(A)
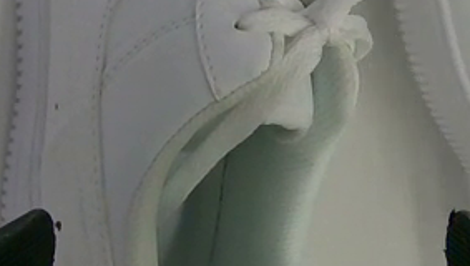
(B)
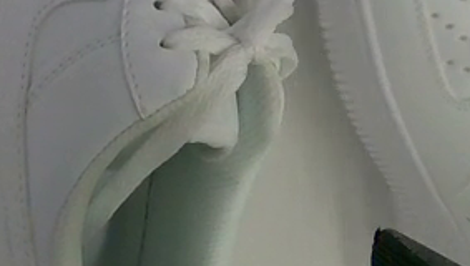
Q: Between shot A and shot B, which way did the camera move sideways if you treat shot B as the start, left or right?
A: Left
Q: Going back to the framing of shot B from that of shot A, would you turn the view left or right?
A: Right
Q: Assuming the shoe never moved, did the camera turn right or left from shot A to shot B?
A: Right
